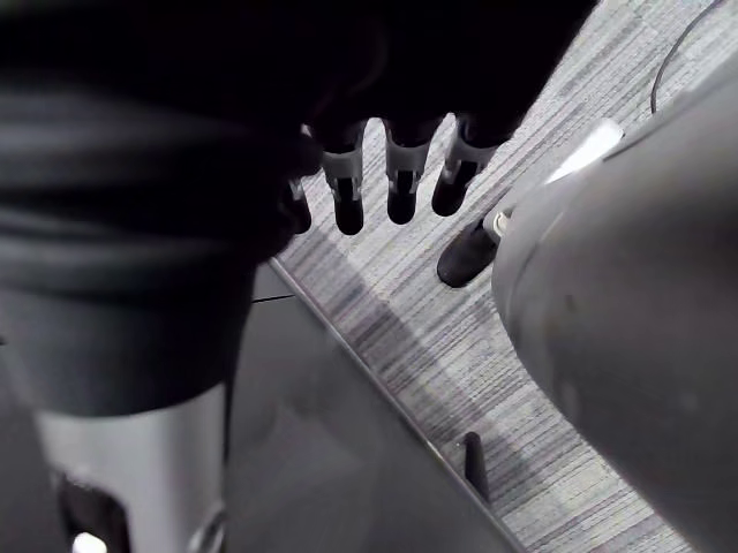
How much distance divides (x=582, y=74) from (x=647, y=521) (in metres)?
0.707

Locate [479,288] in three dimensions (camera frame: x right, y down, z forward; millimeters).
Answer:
(198, -2, 580)

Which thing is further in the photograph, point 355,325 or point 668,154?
point 355,325

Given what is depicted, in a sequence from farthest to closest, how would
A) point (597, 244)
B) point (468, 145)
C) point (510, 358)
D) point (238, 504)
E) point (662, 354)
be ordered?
1. point (510, 358)
2. point (238, 504)
3. point (468, 145)
4. point (597, 244)
5. point (662, 354)

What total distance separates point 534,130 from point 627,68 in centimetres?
15.5

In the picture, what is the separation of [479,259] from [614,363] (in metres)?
0.502

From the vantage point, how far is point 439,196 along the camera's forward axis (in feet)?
0.606

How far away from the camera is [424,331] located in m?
0.614

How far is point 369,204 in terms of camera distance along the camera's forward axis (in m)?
0.635

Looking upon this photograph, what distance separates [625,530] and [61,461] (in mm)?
751

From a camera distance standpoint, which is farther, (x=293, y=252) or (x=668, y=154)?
(x=293, y=252)

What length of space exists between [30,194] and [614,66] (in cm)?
74.9

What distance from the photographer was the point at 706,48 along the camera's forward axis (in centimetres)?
49.6

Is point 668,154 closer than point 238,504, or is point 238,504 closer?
point 668,154

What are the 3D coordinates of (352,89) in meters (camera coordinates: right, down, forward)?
(-0.002, -0.039, 0.068)

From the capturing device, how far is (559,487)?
557mm

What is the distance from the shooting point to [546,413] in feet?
1.823

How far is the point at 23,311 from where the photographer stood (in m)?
0.041

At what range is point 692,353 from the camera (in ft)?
0.226

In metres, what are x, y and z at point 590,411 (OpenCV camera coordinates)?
(0.064, 0.034, 0.096)

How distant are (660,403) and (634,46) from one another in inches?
27.80

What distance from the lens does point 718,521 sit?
67mm

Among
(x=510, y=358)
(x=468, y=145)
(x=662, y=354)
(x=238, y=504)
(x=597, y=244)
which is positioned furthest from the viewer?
(x=510, y=358)
